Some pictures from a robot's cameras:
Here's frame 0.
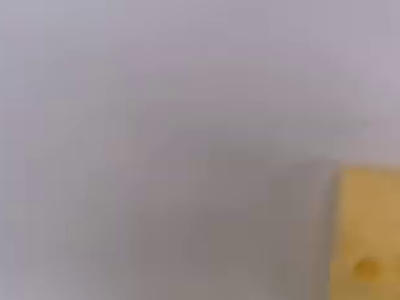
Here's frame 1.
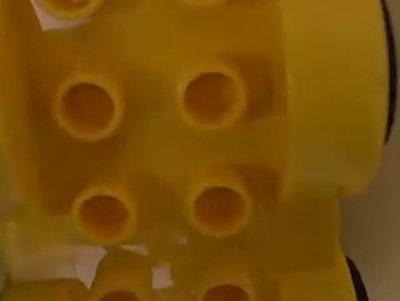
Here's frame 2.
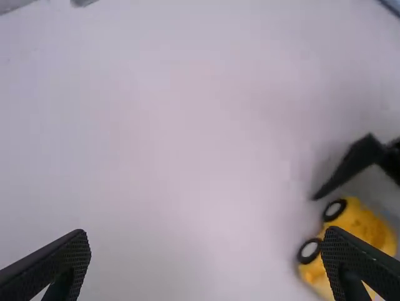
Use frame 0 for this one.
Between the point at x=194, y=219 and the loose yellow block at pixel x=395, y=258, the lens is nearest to the loose yellow block at pixel x=395, y=258.
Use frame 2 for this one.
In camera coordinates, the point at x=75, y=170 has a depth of 217 millimeters.
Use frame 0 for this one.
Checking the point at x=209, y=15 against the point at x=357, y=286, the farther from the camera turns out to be the point at x=209, y=15.
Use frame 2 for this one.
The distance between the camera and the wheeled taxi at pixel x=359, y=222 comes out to 220 millimeters.
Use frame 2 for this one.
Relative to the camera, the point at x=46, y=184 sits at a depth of 208 millimeters.
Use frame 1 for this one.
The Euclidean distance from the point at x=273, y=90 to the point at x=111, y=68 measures 21 millimeters.
